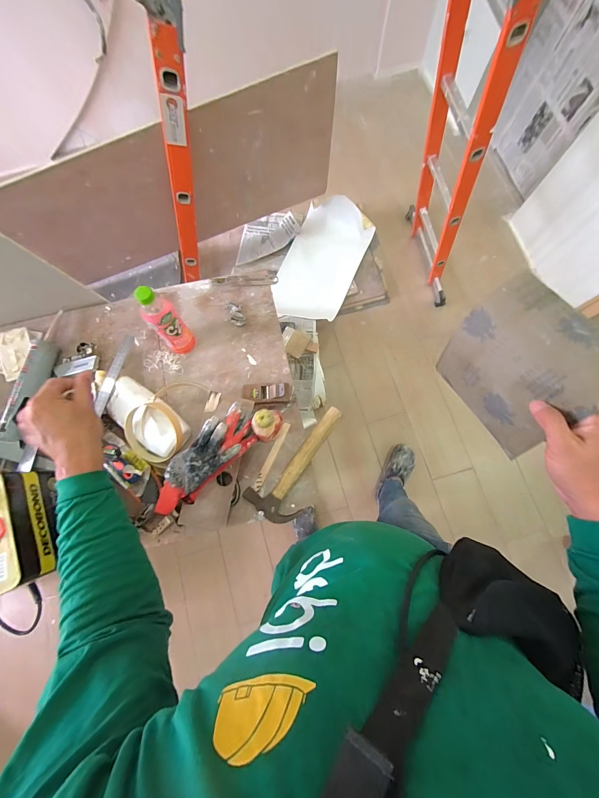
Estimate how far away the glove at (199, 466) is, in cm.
59.6
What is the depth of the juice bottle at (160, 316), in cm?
63.2
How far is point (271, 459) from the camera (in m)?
0.670
